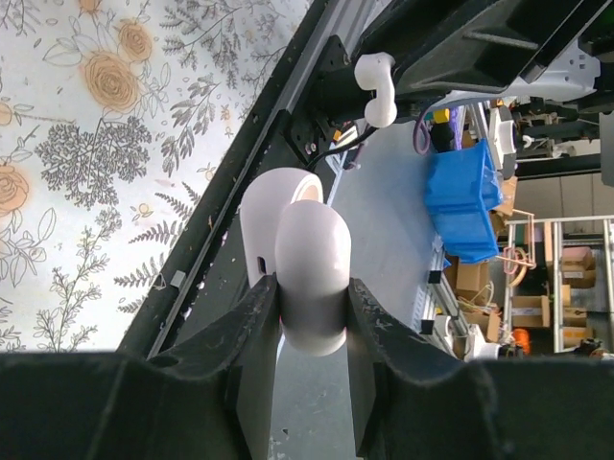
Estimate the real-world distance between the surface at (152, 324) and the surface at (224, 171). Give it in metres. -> 0.149 m
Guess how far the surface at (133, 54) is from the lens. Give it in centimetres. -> 30.9 cm
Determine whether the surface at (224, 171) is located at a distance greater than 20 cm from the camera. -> Yes
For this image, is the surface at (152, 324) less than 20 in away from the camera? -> Yes
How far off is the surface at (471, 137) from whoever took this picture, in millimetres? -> 1157 mm
